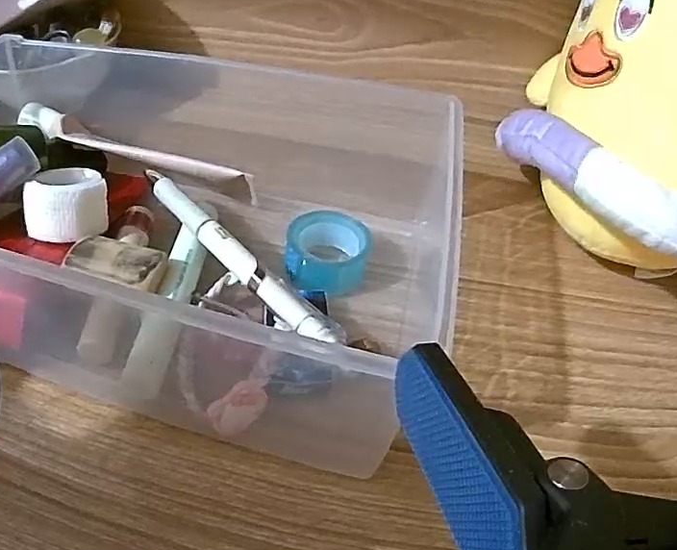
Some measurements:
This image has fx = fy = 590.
the white pen at 224,254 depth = 247mm
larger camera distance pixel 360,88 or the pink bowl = Not in view
yellow chick plush in view = YES
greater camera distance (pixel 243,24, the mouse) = Can't see any mouse
nearer of pixel 624,470 and pixel 629,379 = Pixel 624,470
blue tape roll visible = YES
